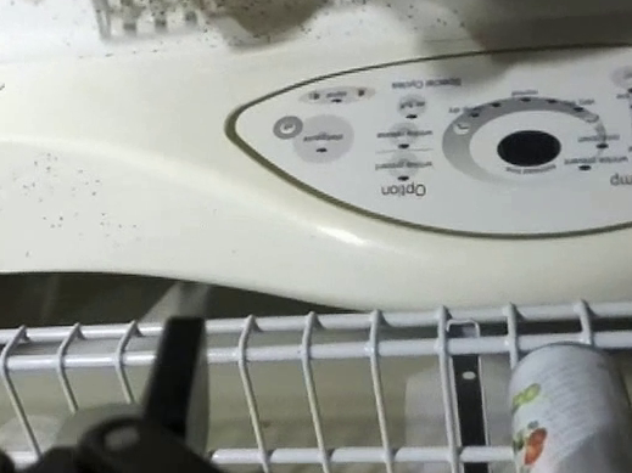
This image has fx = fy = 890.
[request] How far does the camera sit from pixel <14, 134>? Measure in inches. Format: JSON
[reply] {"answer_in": 22.6}
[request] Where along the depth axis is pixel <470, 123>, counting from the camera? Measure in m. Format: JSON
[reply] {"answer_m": 0.517}
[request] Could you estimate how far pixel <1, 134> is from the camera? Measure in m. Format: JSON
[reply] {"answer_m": 0.576}
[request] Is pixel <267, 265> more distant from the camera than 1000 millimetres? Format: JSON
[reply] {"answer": false}
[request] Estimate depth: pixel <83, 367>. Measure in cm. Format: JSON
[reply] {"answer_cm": 34.8}
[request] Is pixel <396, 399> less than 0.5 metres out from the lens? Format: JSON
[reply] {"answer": true}
